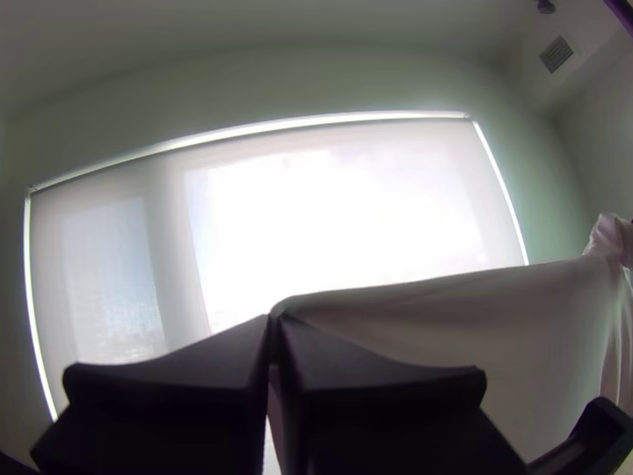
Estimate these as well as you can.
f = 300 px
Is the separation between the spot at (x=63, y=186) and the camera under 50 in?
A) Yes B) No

A

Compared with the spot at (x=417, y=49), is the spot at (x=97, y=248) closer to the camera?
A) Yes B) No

A

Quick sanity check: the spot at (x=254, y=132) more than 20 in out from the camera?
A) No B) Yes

B

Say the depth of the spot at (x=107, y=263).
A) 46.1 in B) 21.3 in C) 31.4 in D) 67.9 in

C

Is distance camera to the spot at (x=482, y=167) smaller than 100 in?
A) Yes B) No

A

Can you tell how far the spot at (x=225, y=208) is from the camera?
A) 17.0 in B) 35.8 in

B

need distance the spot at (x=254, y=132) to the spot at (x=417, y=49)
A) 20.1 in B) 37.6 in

B

